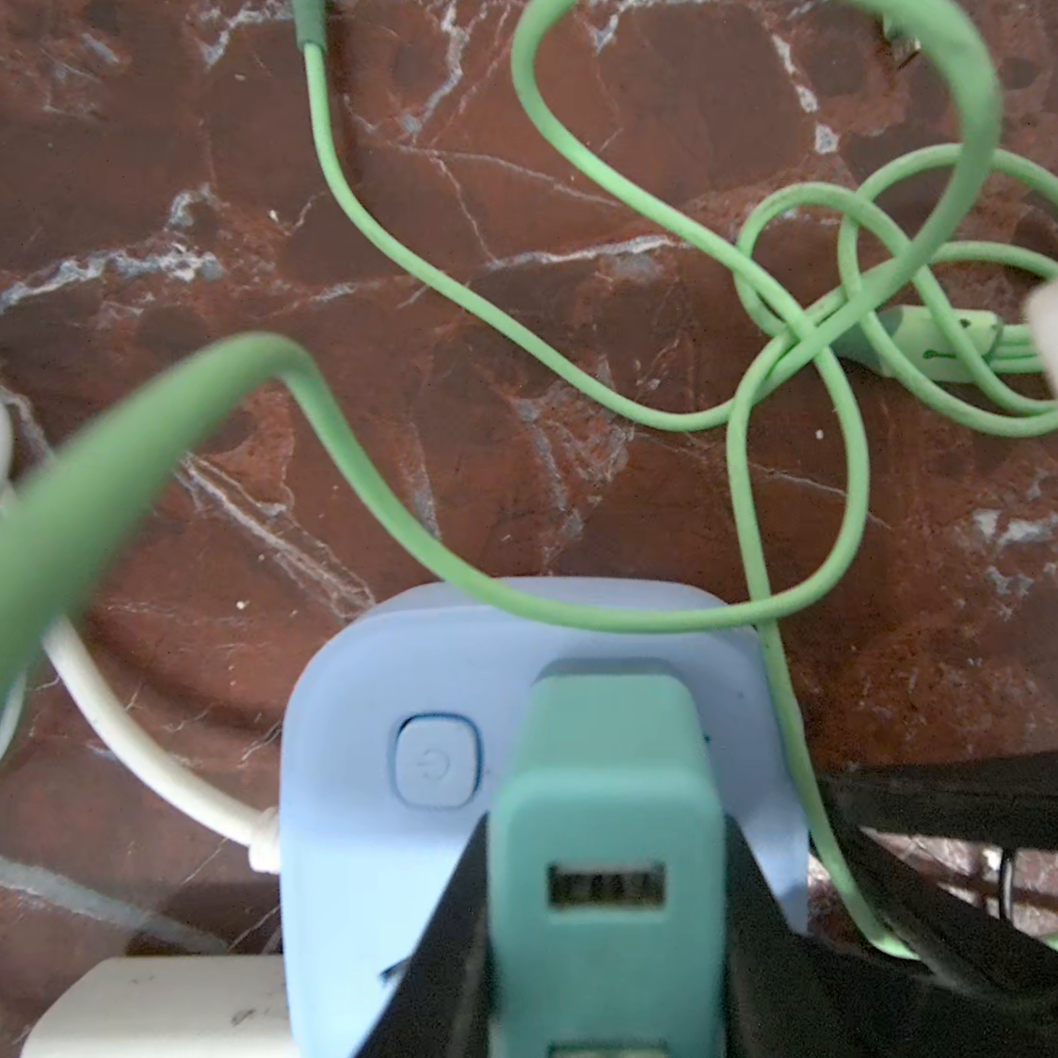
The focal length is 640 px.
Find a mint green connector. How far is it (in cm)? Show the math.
Location: (610, 820)
Edges: (488, 865), (724, 865)
Apparent size = 724 - 488 = 236 px
Real size ≈ 2.5 cm
Depth = focal length × real size / apparent size = 640 × 2.5 / 236 = 6.8 cm
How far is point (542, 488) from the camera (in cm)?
14.7
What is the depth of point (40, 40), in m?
0.147
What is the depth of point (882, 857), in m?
0.127
